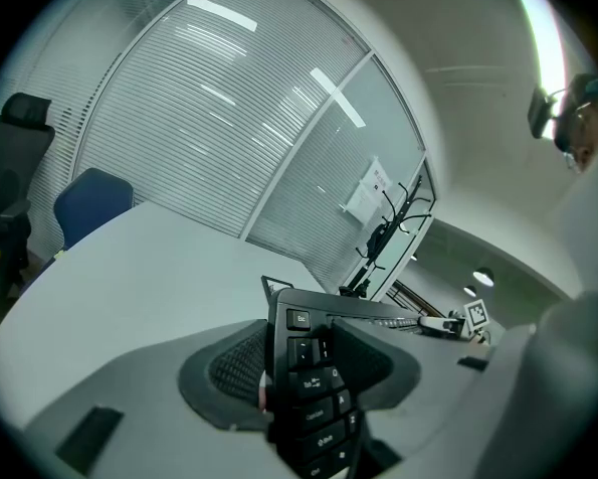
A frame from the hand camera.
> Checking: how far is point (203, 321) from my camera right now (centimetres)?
27.7 centimetres
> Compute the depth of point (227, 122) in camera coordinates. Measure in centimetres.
57.9 centimetres
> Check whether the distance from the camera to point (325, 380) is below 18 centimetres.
yes
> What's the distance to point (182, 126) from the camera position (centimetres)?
49.6 centimetres
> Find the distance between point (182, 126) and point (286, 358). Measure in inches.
35.5 inches
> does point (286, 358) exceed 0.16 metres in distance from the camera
no
